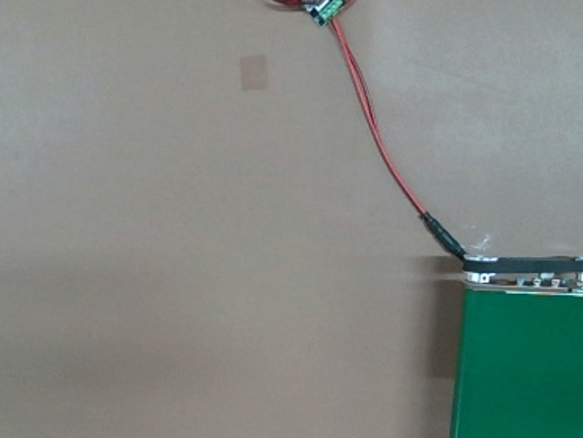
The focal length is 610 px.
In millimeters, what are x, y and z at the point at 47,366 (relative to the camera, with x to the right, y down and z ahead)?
(-244, 147, 579)

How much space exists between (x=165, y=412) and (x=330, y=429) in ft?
0.54

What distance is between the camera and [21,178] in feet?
1.85

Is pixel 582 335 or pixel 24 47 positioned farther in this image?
pixel 24 47

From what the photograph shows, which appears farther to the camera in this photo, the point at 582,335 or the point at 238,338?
the point at 238,338

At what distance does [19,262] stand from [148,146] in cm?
17.1

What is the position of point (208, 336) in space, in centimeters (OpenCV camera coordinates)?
(-8.1, 11.4, 57.9)

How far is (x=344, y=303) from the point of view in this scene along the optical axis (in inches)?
22.76

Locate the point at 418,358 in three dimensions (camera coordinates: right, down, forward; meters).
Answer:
(0.121, 0.134, 0.583)

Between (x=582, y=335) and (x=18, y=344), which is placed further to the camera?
(x=18, y=344)

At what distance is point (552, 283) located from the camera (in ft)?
1.71

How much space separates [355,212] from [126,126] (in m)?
0.23

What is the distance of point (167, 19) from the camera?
55.7 centimetres

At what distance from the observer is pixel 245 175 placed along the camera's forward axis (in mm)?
568

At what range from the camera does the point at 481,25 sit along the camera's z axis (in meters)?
0.56

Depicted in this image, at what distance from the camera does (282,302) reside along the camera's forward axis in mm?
577

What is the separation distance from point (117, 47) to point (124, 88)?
36 mm

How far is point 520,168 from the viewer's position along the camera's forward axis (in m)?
0.57

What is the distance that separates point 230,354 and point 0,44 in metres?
0.36

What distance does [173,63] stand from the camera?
1.836 ft

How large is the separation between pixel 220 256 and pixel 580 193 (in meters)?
0.33
